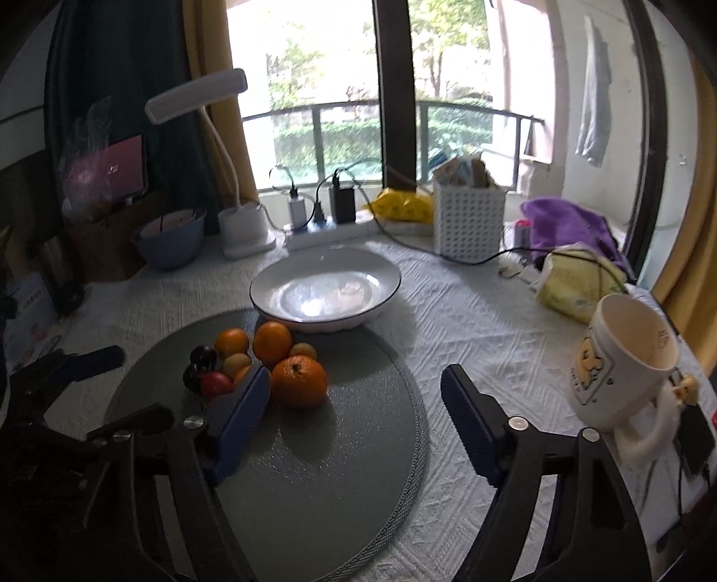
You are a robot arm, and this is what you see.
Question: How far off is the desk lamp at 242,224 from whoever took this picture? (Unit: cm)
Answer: 47.3 centimetres.

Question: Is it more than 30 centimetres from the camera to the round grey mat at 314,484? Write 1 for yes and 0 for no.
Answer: 0

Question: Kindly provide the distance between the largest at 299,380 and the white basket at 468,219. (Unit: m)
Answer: 0.297 metres.

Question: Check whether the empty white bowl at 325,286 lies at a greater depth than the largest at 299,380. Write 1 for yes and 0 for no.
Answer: 1

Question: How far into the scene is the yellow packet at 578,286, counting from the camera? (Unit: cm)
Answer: 24.4 centimetres.

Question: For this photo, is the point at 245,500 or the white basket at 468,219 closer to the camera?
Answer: The point at 245,500.

